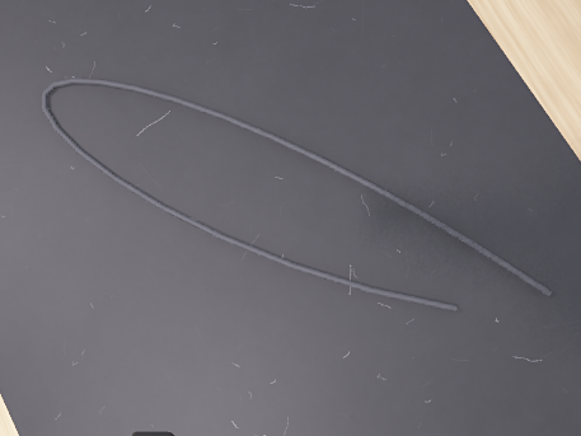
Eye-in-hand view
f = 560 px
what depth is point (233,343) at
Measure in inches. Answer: Approximately 15.1 in
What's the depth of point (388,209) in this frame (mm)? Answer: Approximately 398 mm
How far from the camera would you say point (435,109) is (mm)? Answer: Approximately 411 mm
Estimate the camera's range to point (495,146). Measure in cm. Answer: Approximately 40.4 cm
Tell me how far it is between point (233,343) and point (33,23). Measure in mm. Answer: Approximately 290 mm
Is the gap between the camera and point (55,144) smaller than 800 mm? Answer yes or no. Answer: Yes
